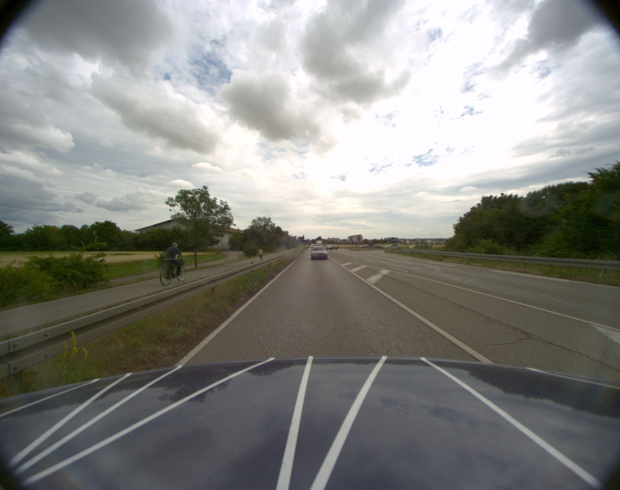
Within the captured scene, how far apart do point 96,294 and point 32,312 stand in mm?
2401

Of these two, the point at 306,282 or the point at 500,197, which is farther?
the point at 500,197

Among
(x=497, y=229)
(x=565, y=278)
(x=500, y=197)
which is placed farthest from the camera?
(x=500, y=197)

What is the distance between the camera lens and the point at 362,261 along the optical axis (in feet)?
66.0

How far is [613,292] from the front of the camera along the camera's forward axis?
6.55 metres

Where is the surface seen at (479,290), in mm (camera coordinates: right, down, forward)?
(5725, 1462, 7418)

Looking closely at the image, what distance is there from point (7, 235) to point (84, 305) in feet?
288

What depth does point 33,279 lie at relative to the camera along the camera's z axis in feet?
24.3

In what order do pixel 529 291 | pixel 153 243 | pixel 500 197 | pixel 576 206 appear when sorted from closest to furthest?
pixel 529 291
pixel 576 206
pixel 500 197
pixel 153 243

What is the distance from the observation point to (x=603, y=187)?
12.5 metres

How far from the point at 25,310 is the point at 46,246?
73237 millimetres

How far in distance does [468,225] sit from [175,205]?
29509 millimetres

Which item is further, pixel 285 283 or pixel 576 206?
pixel 576 206

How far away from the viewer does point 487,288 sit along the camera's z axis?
7484 mm

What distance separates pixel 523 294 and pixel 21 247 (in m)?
89.7

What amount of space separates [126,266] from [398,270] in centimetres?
2717

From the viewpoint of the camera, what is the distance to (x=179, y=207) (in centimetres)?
1659

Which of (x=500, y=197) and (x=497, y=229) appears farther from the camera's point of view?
(x=500, y=197)

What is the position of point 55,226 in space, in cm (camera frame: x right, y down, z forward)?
(-7249, -582, 6181)

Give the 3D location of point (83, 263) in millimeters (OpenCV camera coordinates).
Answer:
(-10181, 721, 9751)

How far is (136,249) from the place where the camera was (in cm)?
5223

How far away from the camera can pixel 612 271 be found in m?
7.29

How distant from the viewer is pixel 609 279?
287 inches
